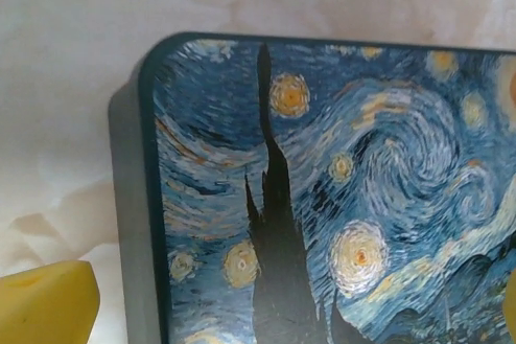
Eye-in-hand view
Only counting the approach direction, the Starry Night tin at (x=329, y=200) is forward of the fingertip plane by 3 centimetres.
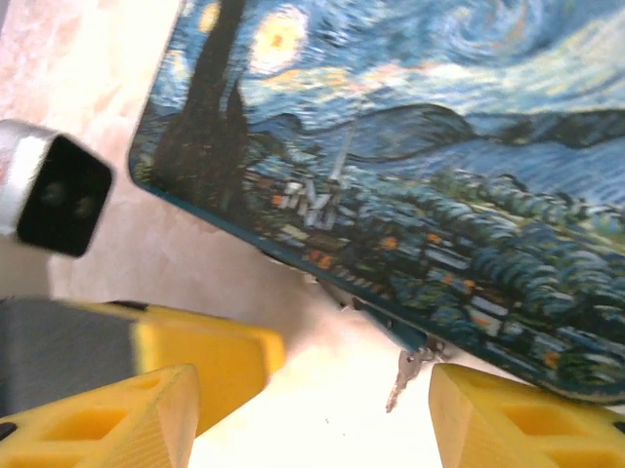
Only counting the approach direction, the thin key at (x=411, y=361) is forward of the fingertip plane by 5 centimetres.
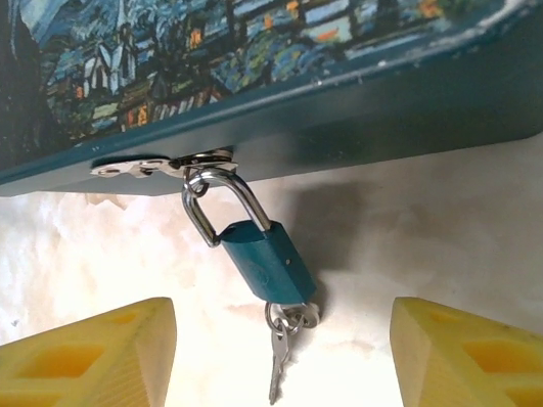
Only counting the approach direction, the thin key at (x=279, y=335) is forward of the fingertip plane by 3 centimetres.
